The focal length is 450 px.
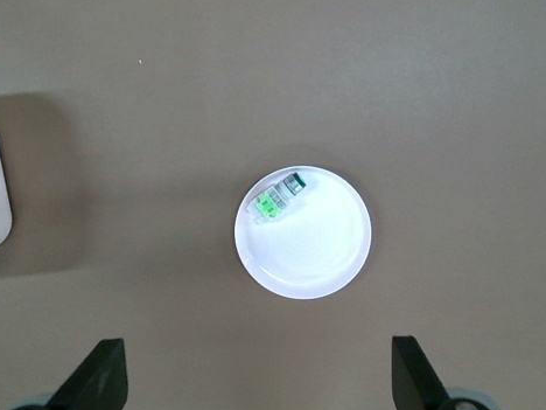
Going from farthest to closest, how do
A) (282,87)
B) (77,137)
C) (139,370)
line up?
(139,370) → (77,137) → (282,87)

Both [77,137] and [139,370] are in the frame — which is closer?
[77,137]

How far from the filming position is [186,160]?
2.056ft

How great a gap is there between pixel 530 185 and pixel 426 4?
27.6cm

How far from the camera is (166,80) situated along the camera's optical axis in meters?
0.608

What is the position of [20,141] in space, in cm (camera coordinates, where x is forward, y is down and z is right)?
(64.3, -9.0, -35.7)

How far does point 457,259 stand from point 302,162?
0.829 feet

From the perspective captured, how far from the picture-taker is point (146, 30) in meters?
0.597

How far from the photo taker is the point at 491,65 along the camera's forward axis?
1.853 ft

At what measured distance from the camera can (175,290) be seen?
2.182 ft

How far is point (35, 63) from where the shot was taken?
620 mm

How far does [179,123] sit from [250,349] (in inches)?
13.44

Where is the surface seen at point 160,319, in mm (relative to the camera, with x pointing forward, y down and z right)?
(676, 167, -165)

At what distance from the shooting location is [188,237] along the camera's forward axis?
2.126ft

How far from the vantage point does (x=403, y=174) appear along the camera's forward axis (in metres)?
0.603

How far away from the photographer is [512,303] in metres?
0.623

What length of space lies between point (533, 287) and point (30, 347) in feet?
2.431

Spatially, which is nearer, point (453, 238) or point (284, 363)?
point (453, 238)

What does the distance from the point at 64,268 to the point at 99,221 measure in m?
0.091

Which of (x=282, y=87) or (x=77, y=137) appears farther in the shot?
(x=77, y=137)

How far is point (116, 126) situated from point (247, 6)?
0.797 feet

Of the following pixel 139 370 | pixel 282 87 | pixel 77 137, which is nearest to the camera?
pixel 282 87

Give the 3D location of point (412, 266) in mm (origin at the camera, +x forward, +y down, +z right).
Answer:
(626, 86, 194)
